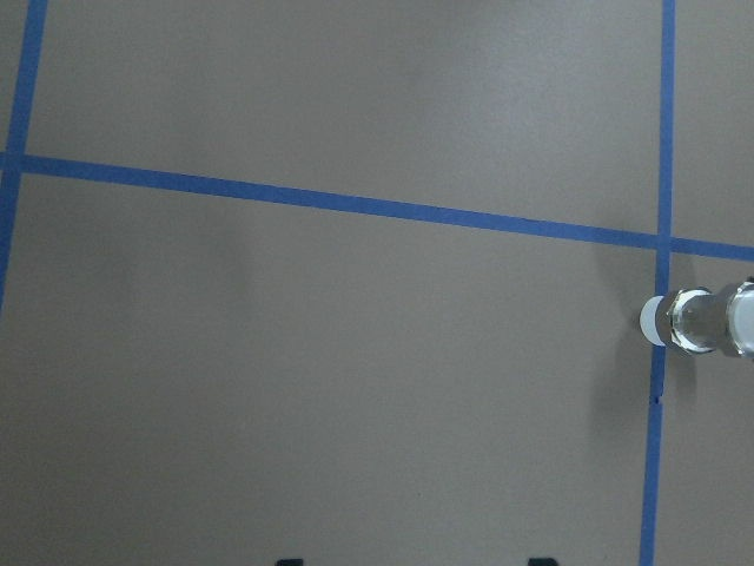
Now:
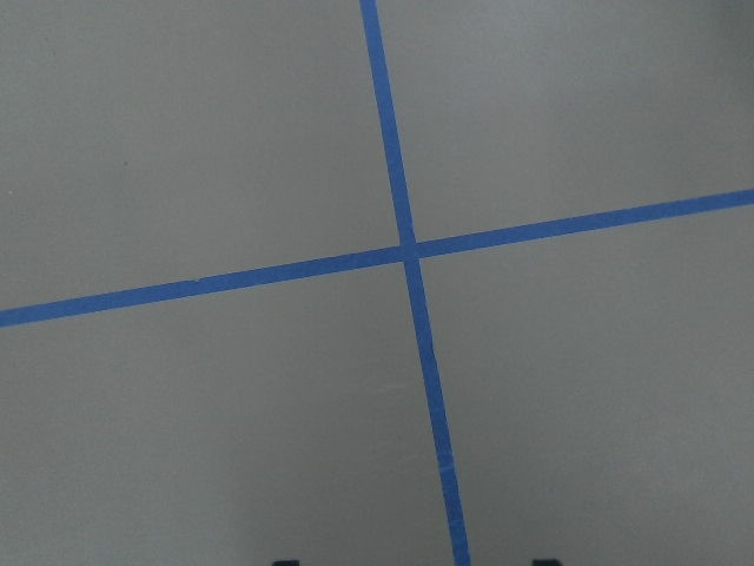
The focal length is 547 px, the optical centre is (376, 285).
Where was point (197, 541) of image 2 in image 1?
out of view
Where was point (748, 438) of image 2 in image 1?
[342, 465]
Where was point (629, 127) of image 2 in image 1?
[305, 105]
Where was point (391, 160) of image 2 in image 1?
[28, 61]
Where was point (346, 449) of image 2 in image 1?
out of view
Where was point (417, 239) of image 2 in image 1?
[25, 151]
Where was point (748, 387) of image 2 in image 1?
[358, 410]
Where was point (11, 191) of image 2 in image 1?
out of view
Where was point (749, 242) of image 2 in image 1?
[401, 258]
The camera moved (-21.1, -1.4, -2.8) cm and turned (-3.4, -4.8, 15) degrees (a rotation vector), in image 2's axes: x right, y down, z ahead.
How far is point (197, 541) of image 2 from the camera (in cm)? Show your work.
In image 1: out of view, so can't triangulate
Depth by eye ≈ 33.5 cm
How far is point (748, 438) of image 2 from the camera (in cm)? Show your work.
In image 1: (342, 465)
Lens distortion: small
Corrected for the turn = (342, 465) rotated by (3.4, 4.8, -15) degrees = (430, 427)
Disparity in x = 430 - 748 = -318 px
Pixels from centre = 430 - 376 = 54 px
Depth = (focal length * move right - pixels from centre * move ahead) / disparity = (547 * (-21.1) - 54 * (-2.8)) / (-318) = (-11541.7 - (-151.2)) / (-318) = -11390.5 / (-318) = 35.8 cm
